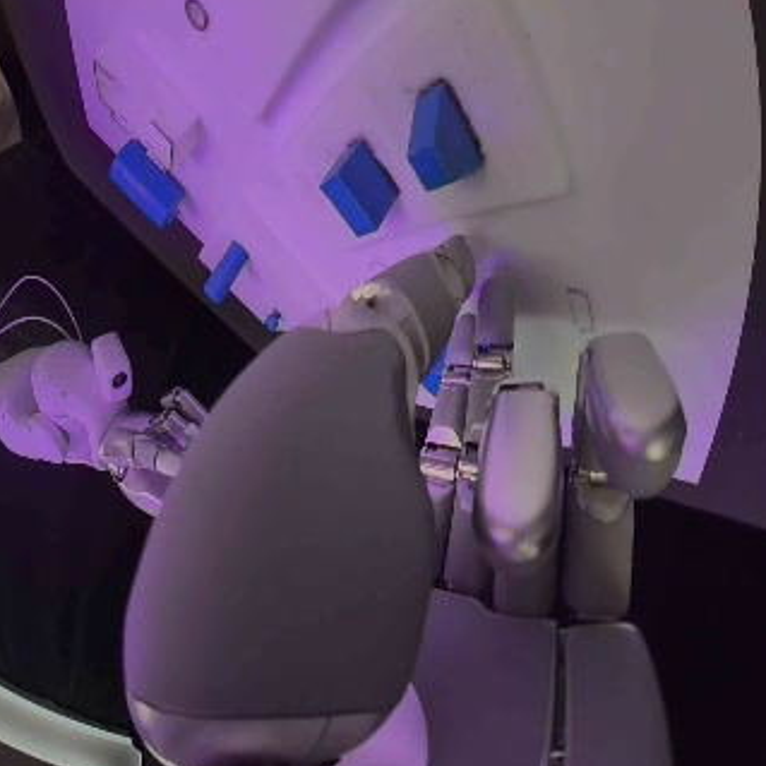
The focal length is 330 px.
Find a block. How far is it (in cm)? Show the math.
Location: (443, 142)
Edge pixels: (418, 100), (458, 180)
Size in pixels = √((458 − 418)² + (180 − 100)²) = 89 px
Real size ≈ 2.1 cm
Distance = focal length × real size / size in pixels = 330 × 2.1 / 89 = 7.8 cm
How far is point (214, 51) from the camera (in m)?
0.10
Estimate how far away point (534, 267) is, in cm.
11.1
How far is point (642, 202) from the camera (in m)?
0.07
